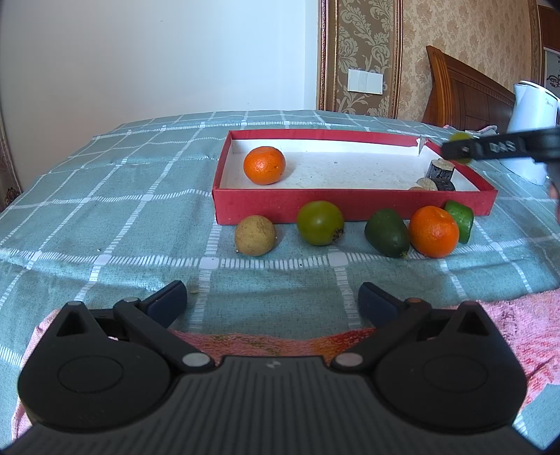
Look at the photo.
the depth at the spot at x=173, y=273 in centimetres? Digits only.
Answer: 16.6
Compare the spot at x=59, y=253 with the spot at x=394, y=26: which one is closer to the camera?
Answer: spot at x=59, y=253
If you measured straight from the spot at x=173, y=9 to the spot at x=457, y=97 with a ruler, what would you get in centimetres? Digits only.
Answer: 131.0
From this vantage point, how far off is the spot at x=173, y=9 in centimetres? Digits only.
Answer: 60.4
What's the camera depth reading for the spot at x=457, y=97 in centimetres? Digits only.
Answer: 95.6
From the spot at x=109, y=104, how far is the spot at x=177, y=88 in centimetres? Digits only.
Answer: 25.5
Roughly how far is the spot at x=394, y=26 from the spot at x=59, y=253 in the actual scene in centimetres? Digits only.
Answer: 123.3
